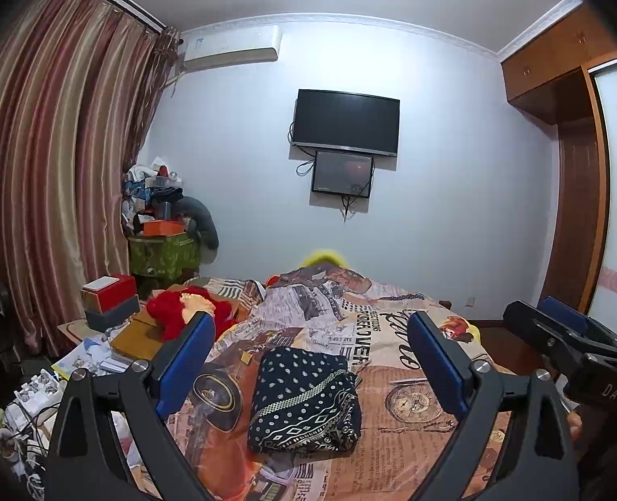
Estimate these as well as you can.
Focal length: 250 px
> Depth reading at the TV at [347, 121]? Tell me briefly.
Roughly 1.51 m from the viewpoint.
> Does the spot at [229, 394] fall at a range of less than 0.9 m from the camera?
yes
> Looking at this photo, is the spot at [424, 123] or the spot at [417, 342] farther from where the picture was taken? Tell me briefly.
I'd go with the spot at [424, 123].
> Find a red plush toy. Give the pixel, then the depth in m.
[181, 312], 0.65 m
